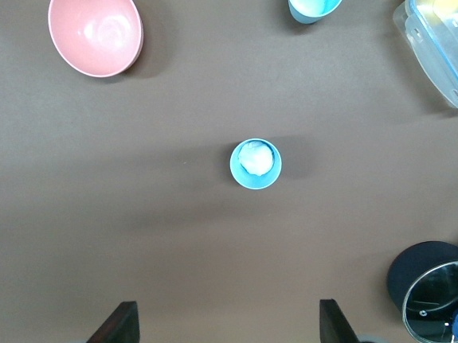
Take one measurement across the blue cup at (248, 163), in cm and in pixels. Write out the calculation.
Physical size ≈ 8.5 cm
Opposite edges: (230, 163), (281, 163)
Size in the image = 281 − 230 = 51 px
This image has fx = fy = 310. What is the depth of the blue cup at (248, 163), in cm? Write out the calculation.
Distance from the camera = focal length × physical size ÷ size in the image = 310 × 8.5 ÷ 51 = 51.7 cm
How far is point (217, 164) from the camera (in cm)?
54.0
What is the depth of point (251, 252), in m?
0.582
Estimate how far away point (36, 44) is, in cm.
50.0
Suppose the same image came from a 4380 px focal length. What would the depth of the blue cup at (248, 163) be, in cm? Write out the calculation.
Distance from the camera = focal length × physical size ÷ size in the image = 4380 × 8.5 ÷ 51 = 730.0 cm
